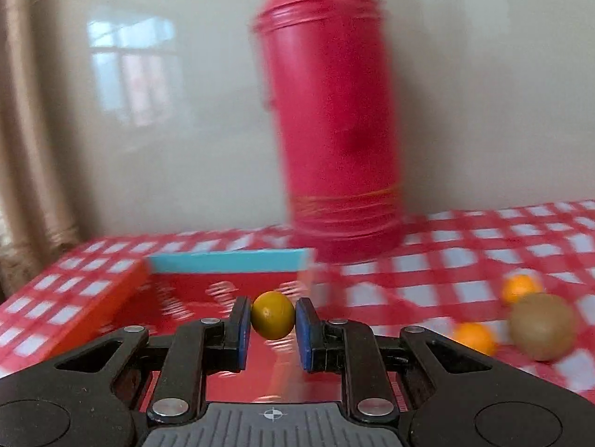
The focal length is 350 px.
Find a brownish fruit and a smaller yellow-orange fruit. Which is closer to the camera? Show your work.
Brownish fruit: at (542, 322), depth ≈ 18.8 cm
Smaller yellow-orange fruit: at (272, 313), depth ≈ 13.9 cm
Compare the depths: 13.9 < 18.8
Answer: smaller yellow-orange fruit
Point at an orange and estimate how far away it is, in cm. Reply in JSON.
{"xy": [477, 336], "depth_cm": 20.6}
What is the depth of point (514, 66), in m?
0.395
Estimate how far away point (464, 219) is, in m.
0.439
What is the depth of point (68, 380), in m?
0.064
